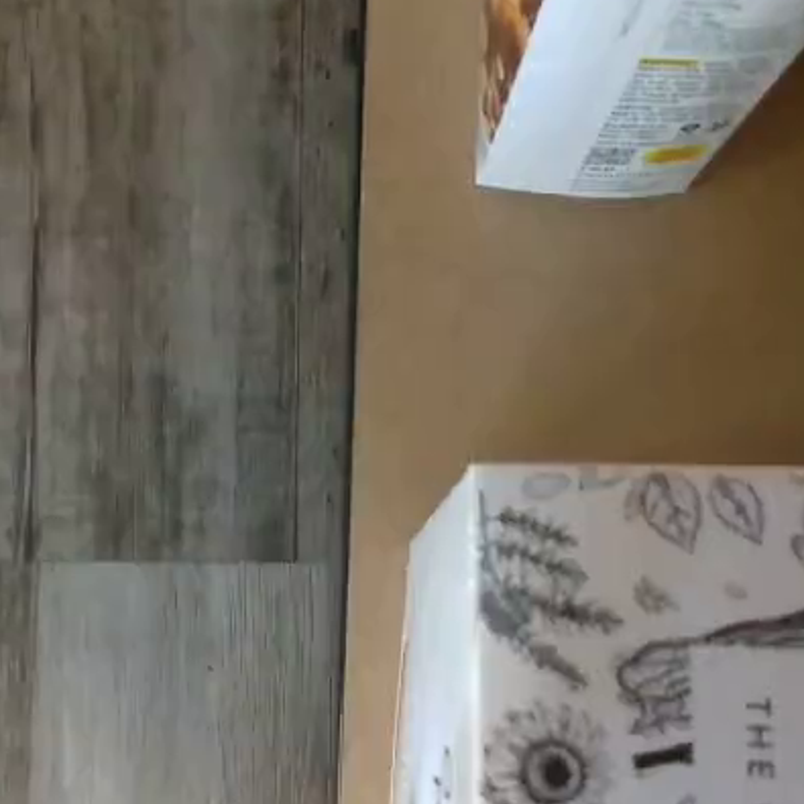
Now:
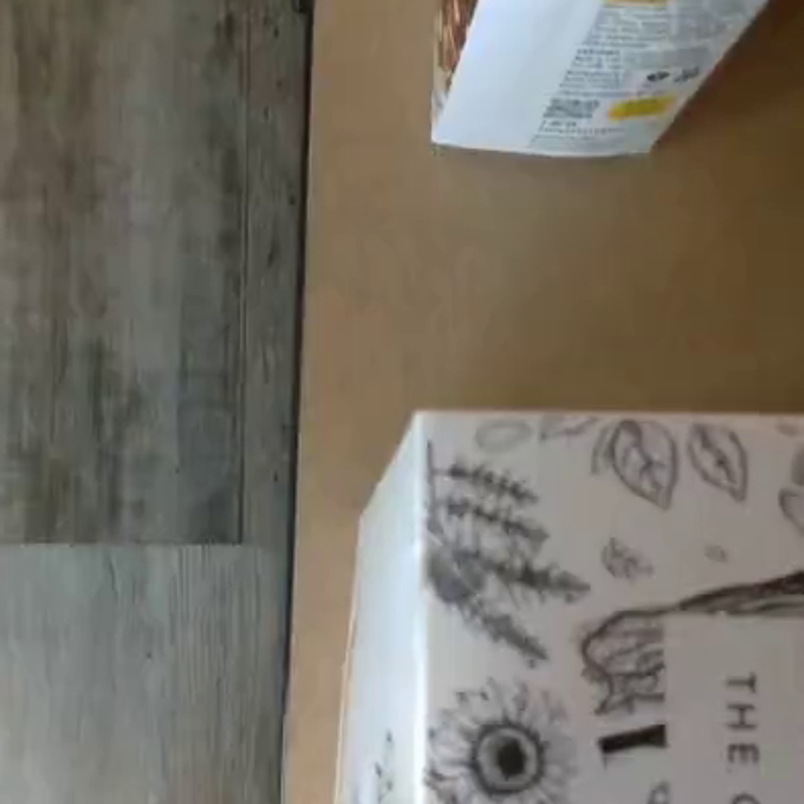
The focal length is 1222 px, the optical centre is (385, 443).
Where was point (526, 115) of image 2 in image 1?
[566, 162]
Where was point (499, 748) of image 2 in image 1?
[546, 763]
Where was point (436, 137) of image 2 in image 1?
[481, 180]
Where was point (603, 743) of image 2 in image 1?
[637, 759]
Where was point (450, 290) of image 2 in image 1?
[495, 324]
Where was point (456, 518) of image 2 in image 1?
[506, 558]
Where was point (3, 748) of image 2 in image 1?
[73, 755]
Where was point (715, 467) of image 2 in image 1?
[735, 514]
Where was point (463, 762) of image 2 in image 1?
[513, 775]
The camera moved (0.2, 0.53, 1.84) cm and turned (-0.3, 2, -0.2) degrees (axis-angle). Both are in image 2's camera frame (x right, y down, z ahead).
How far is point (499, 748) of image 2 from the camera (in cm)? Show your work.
In image 1: (546, 763)
Lens distortion: small
Without the rotation = (546, 763) rotated by (0.3, -2, 0.2) degrees = (501, 755)
Shift in y = 755 − 748 = 7 px, too small to triangulate
Depth ≈ 12.1 cm
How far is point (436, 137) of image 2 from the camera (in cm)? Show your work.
In image 1: (481, 180)
Lens distortion: small
Without the rotation = (481, 180) rotated by (0.3, -2, 0.2) degrees = (439, 174)
Shift in y = 174 − 137 = 37 px
Pixels from centre = 174 − 443 = -269 px
Depth = (focal length × move down − pixels from centre × move ahead) / shift = (1222 × 0.53 − (-269) × 1.84) / 37 = (647.66 − (-494.96)) / 37 = 1142.62 / 37 = 30.9 cm
